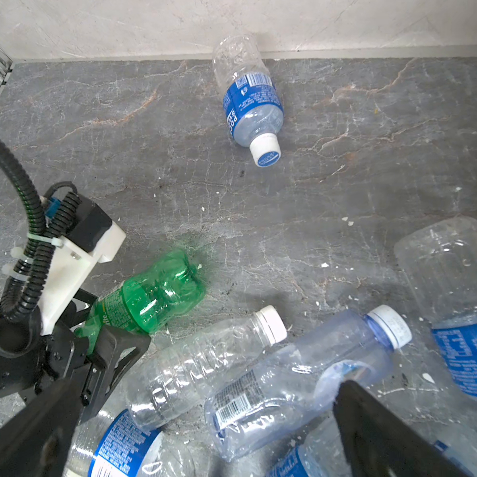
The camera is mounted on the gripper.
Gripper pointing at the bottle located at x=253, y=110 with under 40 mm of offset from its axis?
No
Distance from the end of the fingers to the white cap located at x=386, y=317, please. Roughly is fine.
20 cm
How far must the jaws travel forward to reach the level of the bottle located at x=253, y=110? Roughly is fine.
25 cm
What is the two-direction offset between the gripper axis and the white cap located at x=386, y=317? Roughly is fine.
Right by 15 cm, down by 7 cm
